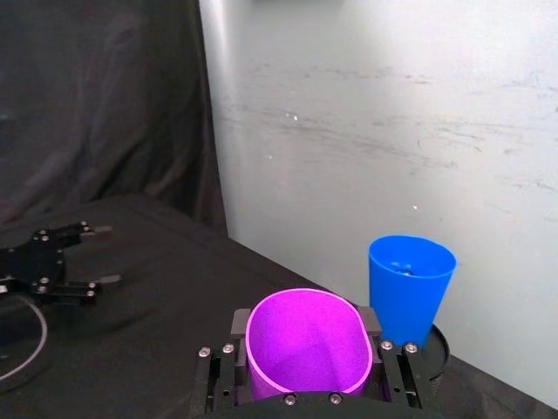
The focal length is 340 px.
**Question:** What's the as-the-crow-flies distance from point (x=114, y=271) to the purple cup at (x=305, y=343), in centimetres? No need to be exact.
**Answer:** About 47 centimetres.

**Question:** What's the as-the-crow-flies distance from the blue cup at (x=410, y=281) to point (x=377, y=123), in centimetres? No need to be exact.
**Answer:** About 53 centimetres.

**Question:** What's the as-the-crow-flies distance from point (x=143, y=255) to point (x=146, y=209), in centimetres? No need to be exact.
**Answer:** About 21 centimetres.

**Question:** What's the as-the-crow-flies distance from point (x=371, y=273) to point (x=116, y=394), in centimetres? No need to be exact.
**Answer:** About 29 centimetres.

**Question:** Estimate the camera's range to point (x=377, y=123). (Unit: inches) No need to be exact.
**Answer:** Roughly 27 inches from the viewpoint.

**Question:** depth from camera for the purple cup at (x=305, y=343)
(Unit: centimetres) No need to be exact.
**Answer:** The purple cup at (x=305, y=343) sits about 17 centimetres away.

